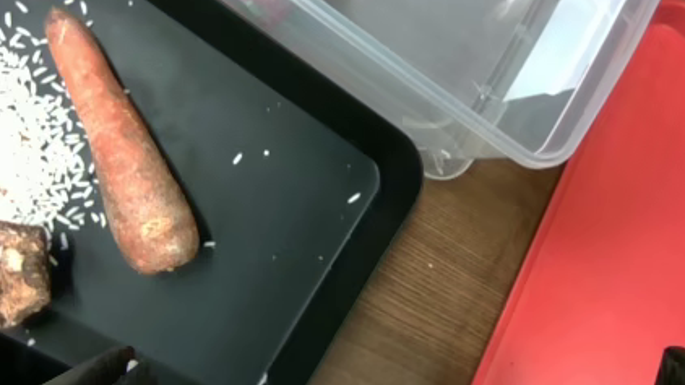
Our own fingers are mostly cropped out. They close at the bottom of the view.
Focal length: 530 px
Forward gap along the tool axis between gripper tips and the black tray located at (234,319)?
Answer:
14.3 centimeters.
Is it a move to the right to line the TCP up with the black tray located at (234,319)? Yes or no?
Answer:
No.
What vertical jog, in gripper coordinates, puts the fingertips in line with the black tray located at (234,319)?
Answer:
10.8 centimeters down.
